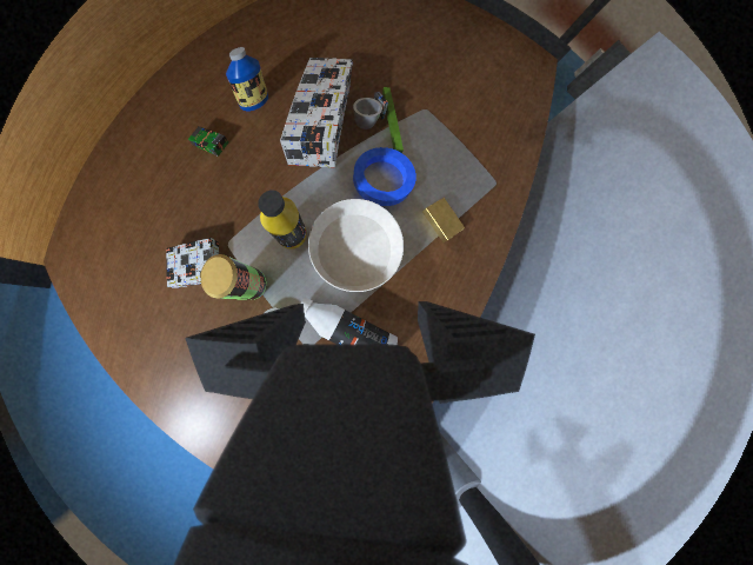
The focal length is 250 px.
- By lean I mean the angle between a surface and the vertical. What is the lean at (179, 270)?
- 90°.
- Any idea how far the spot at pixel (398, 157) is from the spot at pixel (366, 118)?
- 10 cm.
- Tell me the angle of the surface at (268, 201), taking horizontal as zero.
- 0°.
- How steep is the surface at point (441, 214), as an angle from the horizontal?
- 0°.
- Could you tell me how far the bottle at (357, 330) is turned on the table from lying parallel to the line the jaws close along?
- 29°.
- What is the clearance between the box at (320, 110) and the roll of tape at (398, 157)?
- 4 cm.
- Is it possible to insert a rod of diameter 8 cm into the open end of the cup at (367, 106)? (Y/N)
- N.
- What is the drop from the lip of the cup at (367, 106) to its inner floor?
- 4 cm.
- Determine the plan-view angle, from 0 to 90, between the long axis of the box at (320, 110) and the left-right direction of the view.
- 86°.
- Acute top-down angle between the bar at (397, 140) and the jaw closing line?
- 85°.
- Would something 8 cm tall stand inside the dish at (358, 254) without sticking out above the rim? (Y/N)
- N.
